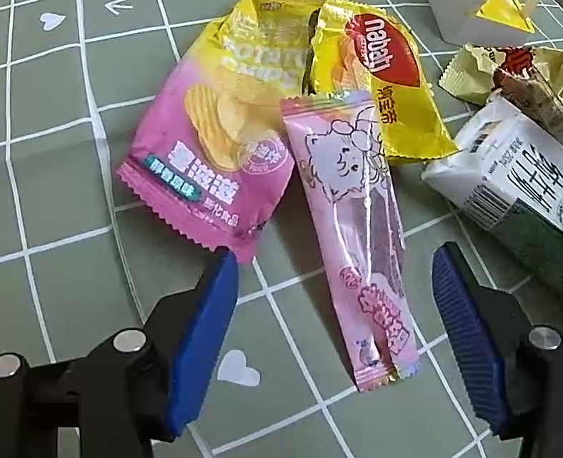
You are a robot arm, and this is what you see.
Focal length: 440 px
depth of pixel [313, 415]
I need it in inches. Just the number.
6.0
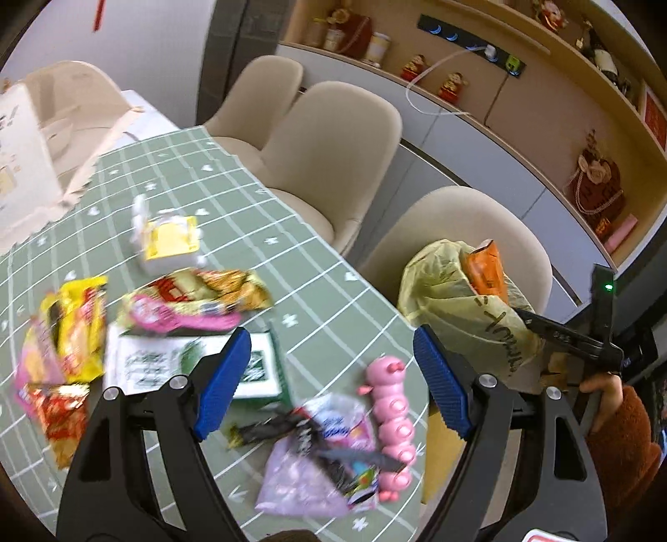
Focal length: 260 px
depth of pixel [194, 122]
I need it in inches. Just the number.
62.7
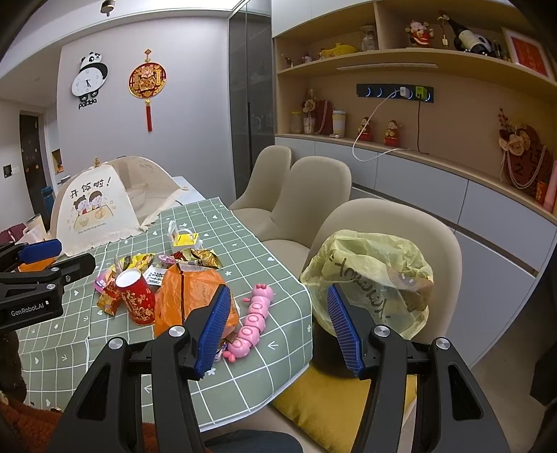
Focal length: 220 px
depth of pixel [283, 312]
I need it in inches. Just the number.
13.3
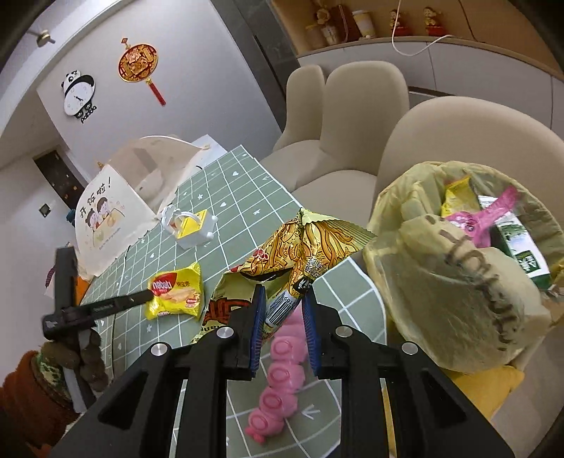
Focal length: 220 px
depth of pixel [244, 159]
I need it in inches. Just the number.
21.0
